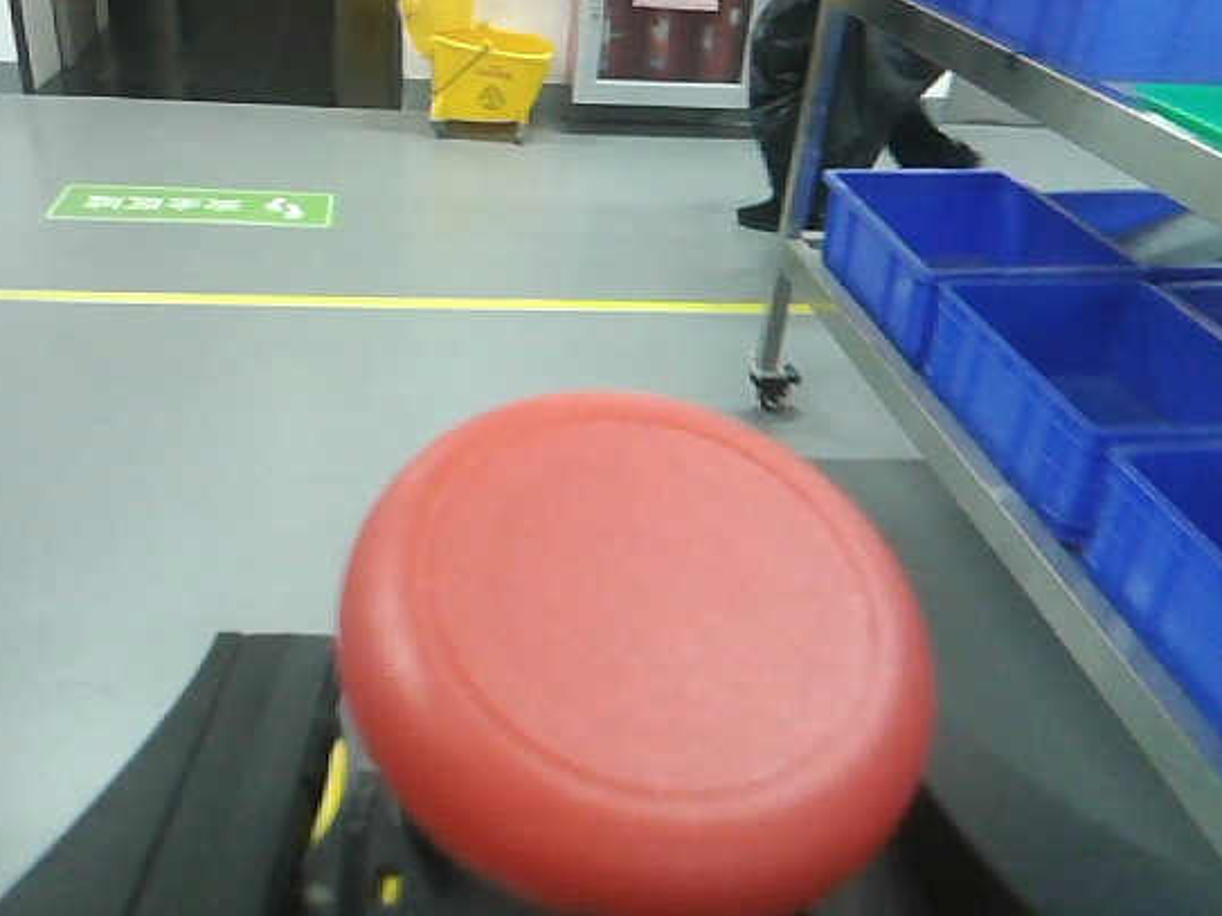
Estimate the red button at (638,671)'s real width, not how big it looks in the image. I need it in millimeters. 44 mm
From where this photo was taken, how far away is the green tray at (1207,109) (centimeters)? 113.5 cm
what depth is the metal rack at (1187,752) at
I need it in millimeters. 1044 mm
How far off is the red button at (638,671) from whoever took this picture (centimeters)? 7.8 cm
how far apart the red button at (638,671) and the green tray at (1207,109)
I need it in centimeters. 129.8 cm
